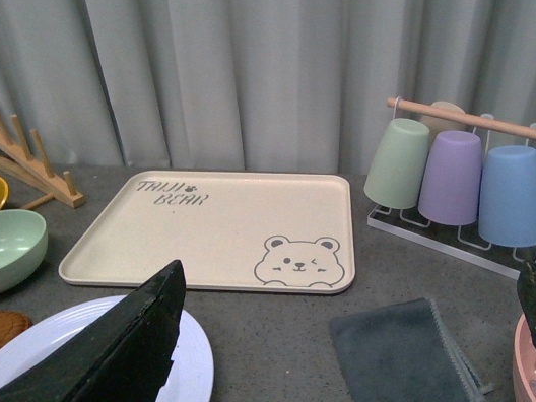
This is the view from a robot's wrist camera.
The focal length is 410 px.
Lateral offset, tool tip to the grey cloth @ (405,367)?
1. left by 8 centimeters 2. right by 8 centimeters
2.
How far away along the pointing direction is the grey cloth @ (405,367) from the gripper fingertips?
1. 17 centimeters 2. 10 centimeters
1.
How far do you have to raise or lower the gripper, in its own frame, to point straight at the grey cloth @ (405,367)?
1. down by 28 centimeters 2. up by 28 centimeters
1.
